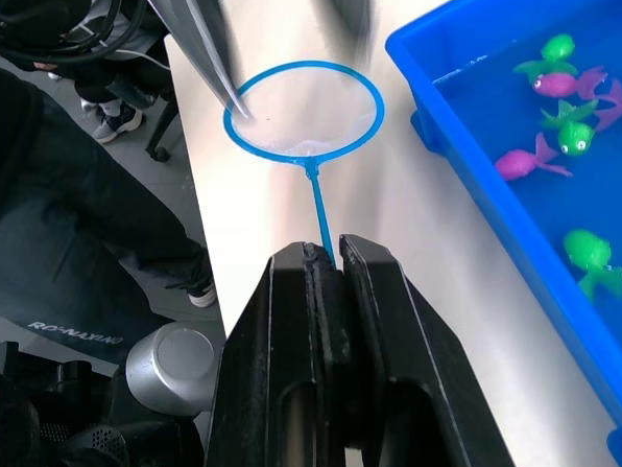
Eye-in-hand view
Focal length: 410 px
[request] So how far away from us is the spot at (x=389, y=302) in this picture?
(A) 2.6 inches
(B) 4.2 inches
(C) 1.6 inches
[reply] (A) 2.6 inches
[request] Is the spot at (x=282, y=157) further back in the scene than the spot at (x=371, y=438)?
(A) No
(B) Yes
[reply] (B) Yes
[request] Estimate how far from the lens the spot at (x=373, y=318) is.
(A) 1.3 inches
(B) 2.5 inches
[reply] (B) 2.5 inches
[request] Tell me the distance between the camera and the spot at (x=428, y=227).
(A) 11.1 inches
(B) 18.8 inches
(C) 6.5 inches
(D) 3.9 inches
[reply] (A) 11.1 inches
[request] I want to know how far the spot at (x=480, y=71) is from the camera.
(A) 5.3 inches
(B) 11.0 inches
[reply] (B) 11.0 inches
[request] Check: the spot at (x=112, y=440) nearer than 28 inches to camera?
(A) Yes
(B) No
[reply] (A) Yes
